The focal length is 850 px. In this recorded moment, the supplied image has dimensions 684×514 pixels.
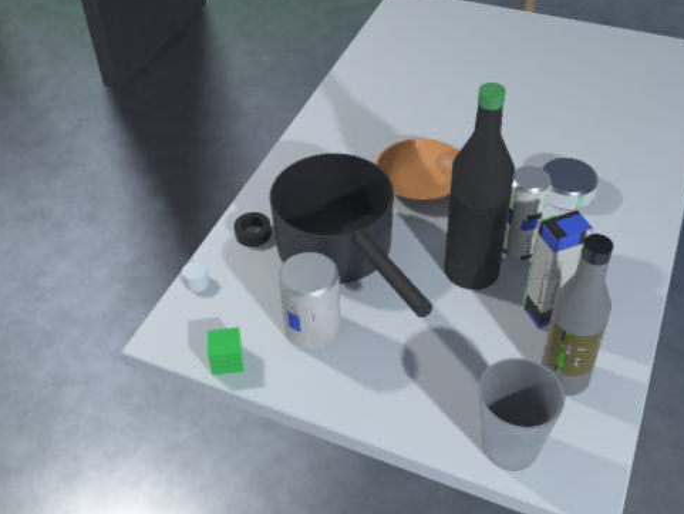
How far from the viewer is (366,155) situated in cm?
135.6

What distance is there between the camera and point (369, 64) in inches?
60.30

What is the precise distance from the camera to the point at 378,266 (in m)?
1.052

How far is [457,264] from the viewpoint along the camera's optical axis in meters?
1.135

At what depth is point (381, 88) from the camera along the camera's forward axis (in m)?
1.479

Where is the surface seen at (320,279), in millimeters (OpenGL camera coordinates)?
(-26, -27, -1030)

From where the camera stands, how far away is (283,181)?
120.1 cm

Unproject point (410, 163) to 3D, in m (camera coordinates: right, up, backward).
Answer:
(0.107, 0.147, -1.333)

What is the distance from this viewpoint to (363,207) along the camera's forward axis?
1.269 m

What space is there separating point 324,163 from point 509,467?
497 millimetres

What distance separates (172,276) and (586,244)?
1.308 m

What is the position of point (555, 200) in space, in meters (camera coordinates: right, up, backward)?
(0.311, 0.083, -1.249)

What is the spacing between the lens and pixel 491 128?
0.986 meters

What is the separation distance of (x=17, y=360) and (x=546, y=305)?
49.49 inches

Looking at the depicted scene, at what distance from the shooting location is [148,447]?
1.708 meters

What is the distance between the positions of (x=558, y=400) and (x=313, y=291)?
0.991 ft

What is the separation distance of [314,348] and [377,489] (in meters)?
0.643
